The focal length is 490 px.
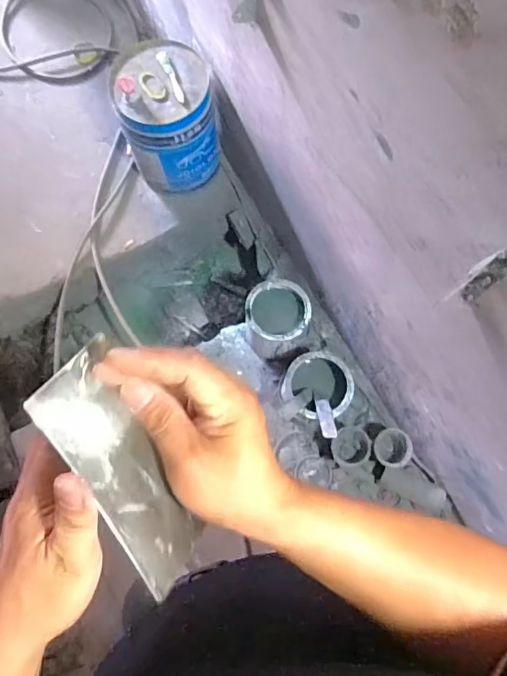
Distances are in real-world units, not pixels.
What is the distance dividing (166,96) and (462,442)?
1.105 metres

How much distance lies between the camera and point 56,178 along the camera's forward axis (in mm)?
1617

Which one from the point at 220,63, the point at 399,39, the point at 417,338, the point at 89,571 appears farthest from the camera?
the point at 220,63

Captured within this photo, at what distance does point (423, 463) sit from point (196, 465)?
1.145m

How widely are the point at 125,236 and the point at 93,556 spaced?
55.65 inches

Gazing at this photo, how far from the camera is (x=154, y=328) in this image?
1.646 m

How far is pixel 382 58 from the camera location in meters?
0.651

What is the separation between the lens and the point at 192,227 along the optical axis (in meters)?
1.726

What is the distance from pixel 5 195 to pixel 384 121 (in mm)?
1355

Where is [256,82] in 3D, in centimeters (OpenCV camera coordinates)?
(0.7, -56.4, 108.1)

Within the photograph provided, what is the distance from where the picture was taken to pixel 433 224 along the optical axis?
72.7cm

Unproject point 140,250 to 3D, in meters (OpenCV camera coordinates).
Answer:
(-0.365, -0.284, 1.582)

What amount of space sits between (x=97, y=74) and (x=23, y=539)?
185.9cm

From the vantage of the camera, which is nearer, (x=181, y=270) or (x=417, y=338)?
(x=417, y=338)

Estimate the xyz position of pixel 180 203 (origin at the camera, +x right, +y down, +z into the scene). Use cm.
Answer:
(-25.3, -46.3, 168.7)

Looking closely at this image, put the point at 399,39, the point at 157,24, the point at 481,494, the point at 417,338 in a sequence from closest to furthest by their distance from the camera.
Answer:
1. the point at 399,39
2. the point at 417,338
3. the point at 481,494
4. the point at 157,24

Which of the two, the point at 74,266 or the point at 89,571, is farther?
the point at 74,266

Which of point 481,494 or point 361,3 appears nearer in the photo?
point 361,3

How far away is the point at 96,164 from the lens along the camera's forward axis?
63.71 inches

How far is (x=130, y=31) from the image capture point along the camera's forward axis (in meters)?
1.752

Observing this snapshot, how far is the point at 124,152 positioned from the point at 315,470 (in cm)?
118.4

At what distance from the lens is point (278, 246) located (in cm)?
149.3

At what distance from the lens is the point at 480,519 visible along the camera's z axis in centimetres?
111.0
